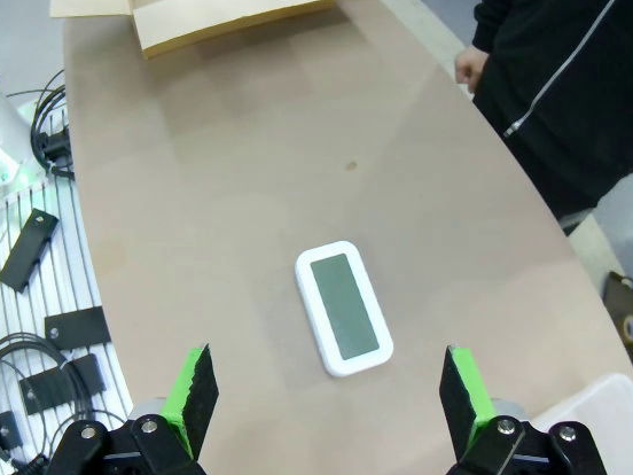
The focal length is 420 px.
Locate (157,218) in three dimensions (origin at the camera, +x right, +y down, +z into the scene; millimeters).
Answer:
(-200, -24, 499)

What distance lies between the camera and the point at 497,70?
0.644 meters

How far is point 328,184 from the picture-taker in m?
0.532

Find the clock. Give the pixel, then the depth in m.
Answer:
[344, 306], 0.421 m

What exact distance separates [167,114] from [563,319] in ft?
2.037

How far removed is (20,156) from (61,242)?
208 mm

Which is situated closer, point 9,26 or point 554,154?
point 554,154

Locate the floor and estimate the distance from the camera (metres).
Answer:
[6, 331], 0.553 metres

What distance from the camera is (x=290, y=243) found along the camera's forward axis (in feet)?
1.626

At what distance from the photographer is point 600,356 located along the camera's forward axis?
45.5cm

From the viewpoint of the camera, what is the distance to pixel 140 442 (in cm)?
8.6

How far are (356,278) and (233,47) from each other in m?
0.445

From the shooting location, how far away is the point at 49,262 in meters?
0.613

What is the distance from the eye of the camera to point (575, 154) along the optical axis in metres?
0.555

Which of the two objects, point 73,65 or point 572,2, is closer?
point 572,2

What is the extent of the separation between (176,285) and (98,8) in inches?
17.20

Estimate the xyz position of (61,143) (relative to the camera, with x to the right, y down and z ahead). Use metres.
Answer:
(-0.481, -0.178, 0.672)

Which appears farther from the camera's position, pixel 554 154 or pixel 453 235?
pixel 554 154

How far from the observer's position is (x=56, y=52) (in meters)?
1.873
